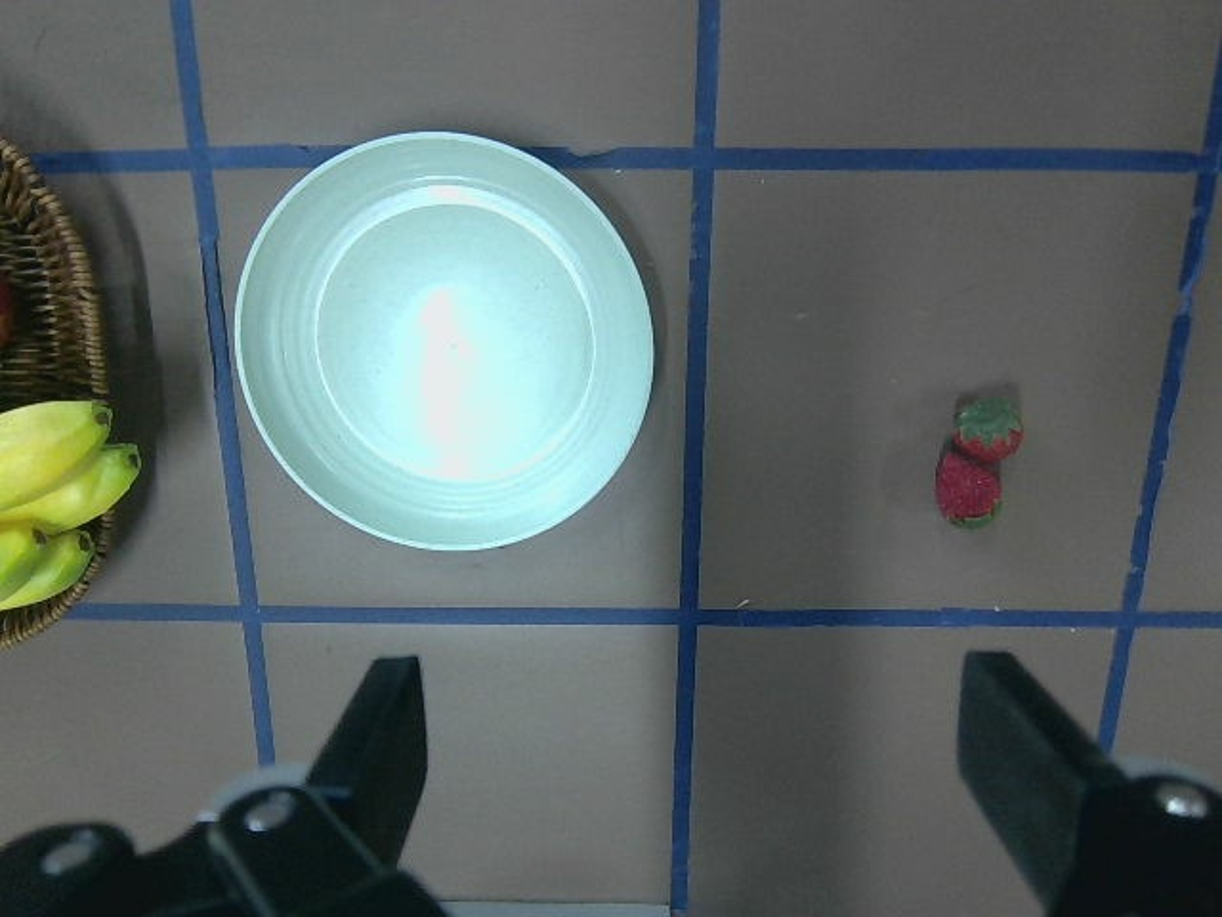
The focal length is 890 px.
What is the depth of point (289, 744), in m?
0.512
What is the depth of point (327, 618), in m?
0.489
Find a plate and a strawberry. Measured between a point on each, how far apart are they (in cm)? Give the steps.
Plate: at (443, 335), depth ≈ 43.9 cm
Strawberry: at (986, 425), depth ≈ 43.2 cm
Gap in the image plane ≈ 26.7 cm
Depth gap = 43.9 - 43.2 = 0.7 cm
Straight-line distance = √(gap in the image plane² + depth gap²) = √(26.7² + 0.7²) = 26.7 cm
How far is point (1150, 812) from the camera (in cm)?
9.7
